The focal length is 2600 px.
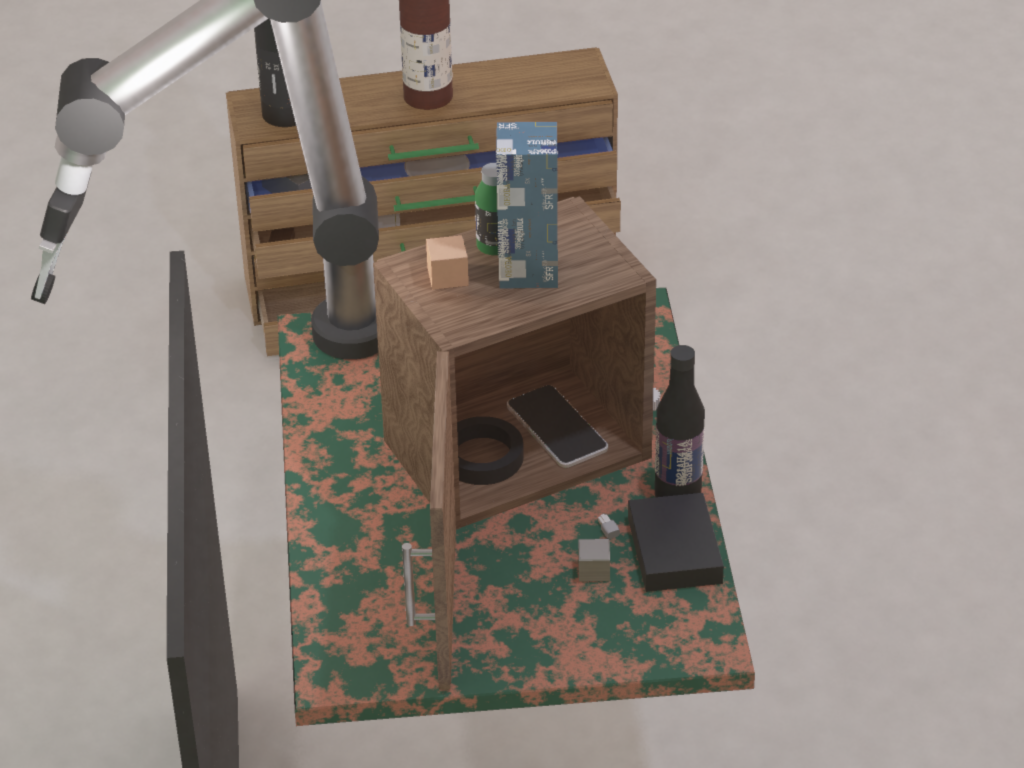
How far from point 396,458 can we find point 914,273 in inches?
70.41

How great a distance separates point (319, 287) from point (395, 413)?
5.069ft

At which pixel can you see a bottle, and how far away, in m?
(680, 430), 3.202 m

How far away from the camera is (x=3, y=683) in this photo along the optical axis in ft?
13.484

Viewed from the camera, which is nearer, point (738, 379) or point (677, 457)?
point (677, 457)

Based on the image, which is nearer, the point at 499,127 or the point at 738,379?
the point at 499,127

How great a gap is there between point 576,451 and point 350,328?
38.3cm

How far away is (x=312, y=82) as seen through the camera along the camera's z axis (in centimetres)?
325.5

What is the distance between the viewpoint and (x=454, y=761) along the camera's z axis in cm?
397.1

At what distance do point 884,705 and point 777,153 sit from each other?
149.0 centimetres

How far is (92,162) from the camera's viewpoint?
3.307 m

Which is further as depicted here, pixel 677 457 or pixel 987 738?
pixel 987 738

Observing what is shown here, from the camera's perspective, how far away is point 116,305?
15.887 ft

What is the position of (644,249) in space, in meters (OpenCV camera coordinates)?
(0.252, -0.256, 4.949)

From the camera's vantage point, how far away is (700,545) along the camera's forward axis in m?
3.190

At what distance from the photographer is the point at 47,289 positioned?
3.453 metres

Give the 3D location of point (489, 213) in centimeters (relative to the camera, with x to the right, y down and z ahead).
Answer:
(-2.7, -20.8, 317.3)

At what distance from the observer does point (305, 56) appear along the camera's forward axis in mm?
3230
